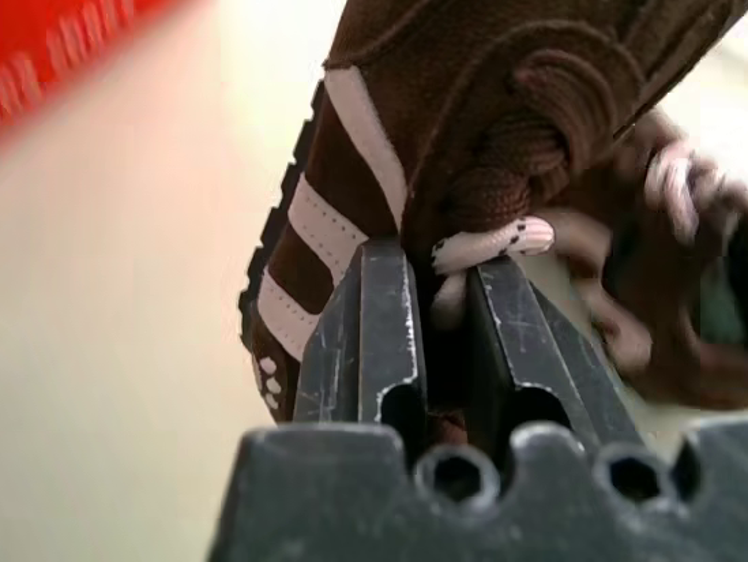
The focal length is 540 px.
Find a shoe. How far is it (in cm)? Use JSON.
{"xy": [508, 37], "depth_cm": 7.0}
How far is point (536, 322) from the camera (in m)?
0.069
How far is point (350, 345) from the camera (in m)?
0.067
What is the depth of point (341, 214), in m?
0.093
